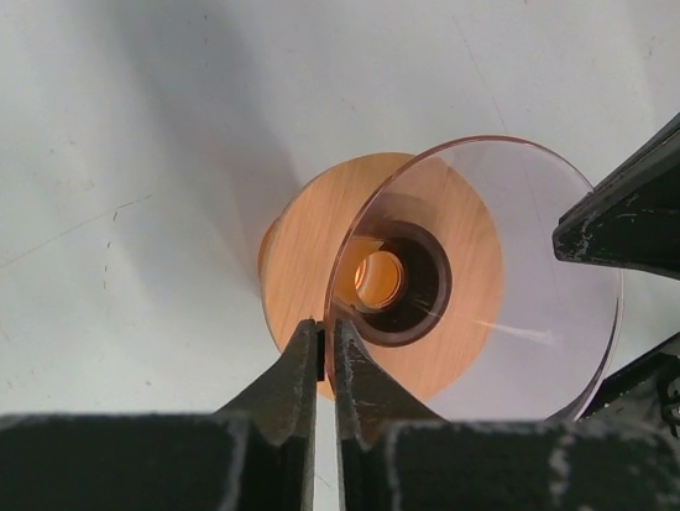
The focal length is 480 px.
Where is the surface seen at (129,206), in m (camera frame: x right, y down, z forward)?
(-0.137, -0.032, 0.313)

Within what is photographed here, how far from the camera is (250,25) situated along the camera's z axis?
329 millimetres

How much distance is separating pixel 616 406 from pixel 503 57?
0.343 metres

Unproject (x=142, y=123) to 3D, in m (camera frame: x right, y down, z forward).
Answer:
(-0.127, -0.085, 0.312)

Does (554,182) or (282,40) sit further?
(282,40)

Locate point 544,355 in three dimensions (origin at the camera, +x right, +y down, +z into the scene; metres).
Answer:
(0.089, 0.044, 0.209)

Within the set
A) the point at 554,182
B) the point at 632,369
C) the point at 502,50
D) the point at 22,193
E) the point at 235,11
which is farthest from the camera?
the point at 632,369

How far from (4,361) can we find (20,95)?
0.164m

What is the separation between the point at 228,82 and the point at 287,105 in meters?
0.043

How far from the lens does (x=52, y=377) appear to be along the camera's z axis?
30.5cm

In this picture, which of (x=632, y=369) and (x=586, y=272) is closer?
(x=586, y=272)

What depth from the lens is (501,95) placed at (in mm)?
396

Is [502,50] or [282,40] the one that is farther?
[502,50]

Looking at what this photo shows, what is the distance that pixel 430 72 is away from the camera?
375 millimetres

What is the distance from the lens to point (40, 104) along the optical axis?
0.960 ft

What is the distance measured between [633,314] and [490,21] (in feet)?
0.998

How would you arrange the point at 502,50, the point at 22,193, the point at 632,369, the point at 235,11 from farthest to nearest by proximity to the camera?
the point at 632,369
the point at 502,50
the point at 235,11
the point at 22,193

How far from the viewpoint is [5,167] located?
289mm

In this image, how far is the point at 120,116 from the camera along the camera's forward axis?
0.307 metres

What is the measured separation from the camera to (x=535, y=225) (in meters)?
0.204

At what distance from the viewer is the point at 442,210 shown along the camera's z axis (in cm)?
22.5

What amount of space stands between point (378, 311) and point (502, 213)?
2.92 inches

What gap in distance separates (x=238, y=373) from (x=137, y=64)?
0.216 meters
